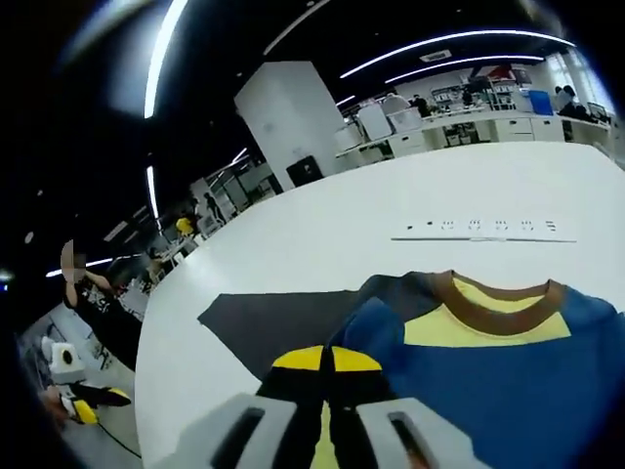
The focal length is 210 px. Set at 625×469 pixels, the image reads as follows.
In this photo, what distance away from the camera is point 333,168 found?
101.74 inches

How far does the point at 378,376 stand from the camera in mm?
74

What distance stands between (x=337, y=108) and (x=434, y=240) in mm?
3290

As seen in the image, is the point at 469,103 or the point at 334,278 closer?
the point at 334,278

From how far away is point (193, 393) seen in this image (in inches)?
7.50

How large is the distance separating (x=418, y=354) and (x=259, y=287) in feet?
0.986

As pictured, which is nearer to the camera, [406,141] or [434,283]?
[434,283]

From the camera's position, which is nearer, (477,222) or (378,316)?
(378,316)

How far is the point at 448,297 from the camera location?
6.30 inches

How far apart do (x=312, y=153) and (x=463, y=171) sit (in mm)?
2320

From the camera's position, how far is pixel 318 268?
334 mm

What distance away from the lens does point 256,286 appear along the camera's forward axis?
0.374 m

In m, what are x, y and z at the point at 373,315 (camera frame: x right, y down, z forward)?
(0.037, 0.048, 0.142)

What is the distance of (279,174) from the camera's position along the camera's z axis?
2915mm

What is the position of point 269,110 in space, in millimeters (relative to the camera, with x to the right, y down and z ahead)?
(-752, -1928, 2306)

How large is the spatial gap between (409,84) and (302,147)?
176.14 inches

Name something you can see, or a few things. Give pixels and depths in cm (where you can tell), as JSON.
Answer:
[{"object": "brown-and-yellow collar", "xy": [499, 303]}, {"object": "blue cloth", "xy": [488, 381]}, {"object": "dark grey template", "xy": [273, 318], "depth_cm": 26.9}, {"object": "thin marked strip", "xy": [479, 233], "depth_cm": 21.6}]

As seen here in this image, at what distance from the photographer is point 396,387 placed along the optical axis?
4.76 inches
